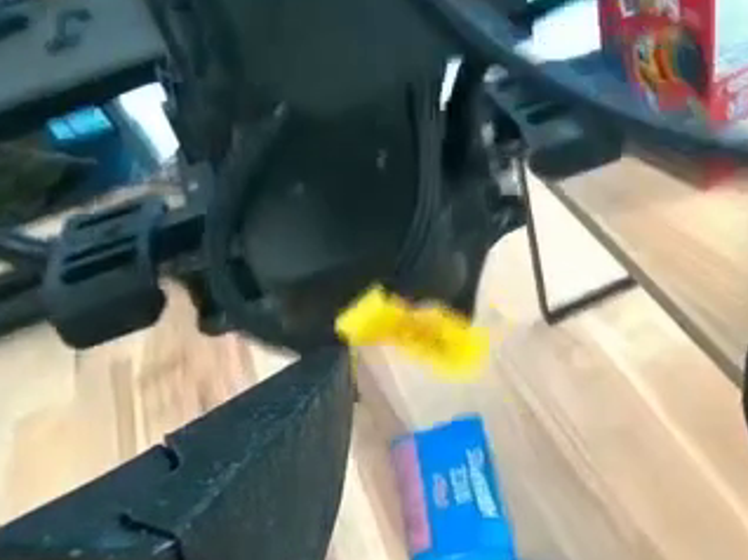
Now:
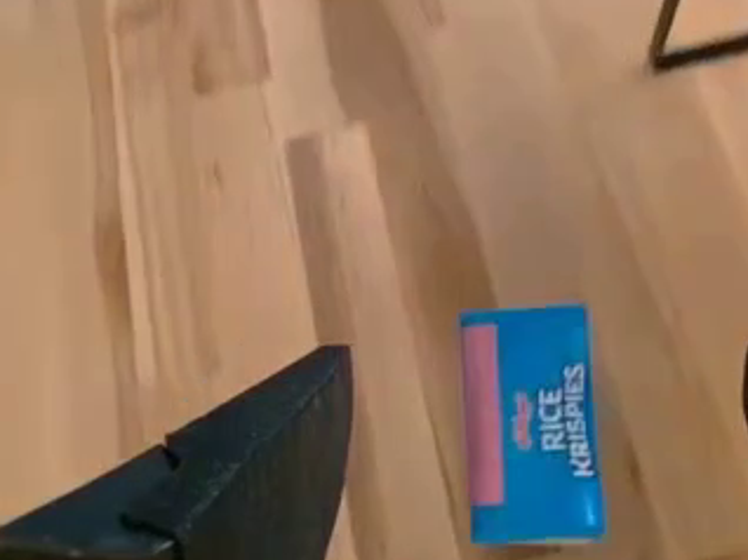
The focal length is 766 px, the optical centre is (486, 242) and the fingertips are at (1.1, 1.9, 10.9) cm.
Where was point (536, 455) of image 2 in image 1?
[452, 508]
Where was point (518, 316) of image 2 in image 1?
[431, 431]
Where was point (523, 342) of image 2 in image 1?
[435, 445]
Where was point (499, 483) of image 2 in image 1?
[427, 532]
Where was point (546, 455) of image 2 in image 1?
[460, 507]
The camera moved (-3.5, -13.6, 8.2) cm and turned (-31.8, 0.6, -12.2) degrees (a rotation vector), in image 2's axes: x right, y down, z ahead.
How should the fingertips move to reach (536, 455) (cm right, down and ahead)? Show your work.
Same point in image 1: (452, 508)
Lens distortion: small
Without the rotation = (452, 508) rotated by (31.8, -0.6, 12.2) degrees = (436, 60)
Shift in y = 60 − 455 = -395 px
Pixels from centre = 60 − 242 = -182 px
Depth = (focal length × move down − pixels from centre × move ahead) / shift = (766 × (-13.6) − (-182) × 8.2) / (-395) = (-10417.6 − (-1492.4)) / (-395) = -8925.2 / (-395) = 22.6 cm
Right of the camera = (x − centre x) × depth / focal length = (536 − 486) × 22.6 / 766 = 1.5 cm
Down from the camera = (y − centre y) × depth / focal length = (455 − 242) × 22.6 / 766 = 6.3 cm
Offset = (right, down, depth) − fingertips = (1.5, 6.3, 22.6) − (1.1, 1.9, 10.9) = (0.4, 4.4, 11.7) cm
Between the fingers? no
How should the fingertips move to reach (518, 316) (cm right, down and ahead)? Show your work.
Same point in image 1: (431, 431)
Lens distortion: small
Without the rotation = (431, 431) rotated by (31.8, -0.6, 12.2) degrees = (429, -20)
Shift in y = -20 − 316 = -336 px
Pixels from centre = -20 − 242 = -262 px
Depth = (focal length × move down − pixels from centre × move ahead) / shift = (766 × (-13.6) − (-262) × 8.2) / (-336) = (-10417.6 − (-2148.4)) / (-336) = -8269.2 / (-336) = 24.6 cm
Right of the camera = (x − centre x) × depth / focal length = (518 − 486) × 24.6 / 766 = 1.0 cm
Down from the camera = (y − centre y) × depth / focal length = (316 − 242) × 24.6 / 766 = 2.4 cm
Offset = (right, down, depth) − fingertips = (1.0, 2.4, 24.6) − (1.1, 1.9, 10.9) = (-0.1, 0.5, 13.7) cm
Between the fingers? no
